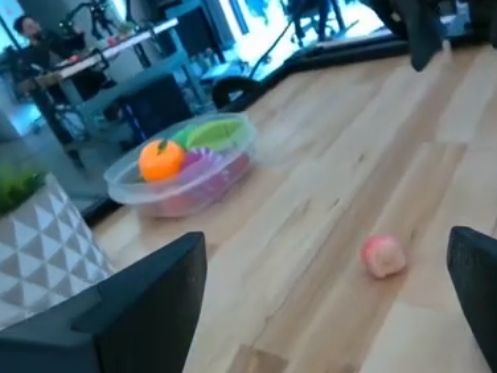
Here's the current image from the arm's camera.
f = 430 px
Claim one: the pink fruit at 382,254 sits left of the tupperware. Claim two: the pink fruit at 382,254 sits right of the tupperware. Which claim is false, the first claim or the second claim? the first claim
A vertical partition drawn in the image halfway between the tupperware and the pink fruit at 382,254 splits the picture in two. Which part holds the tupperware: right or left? left
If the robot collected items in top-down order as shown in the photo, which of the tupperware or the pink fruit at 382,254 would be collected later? the pink fruit
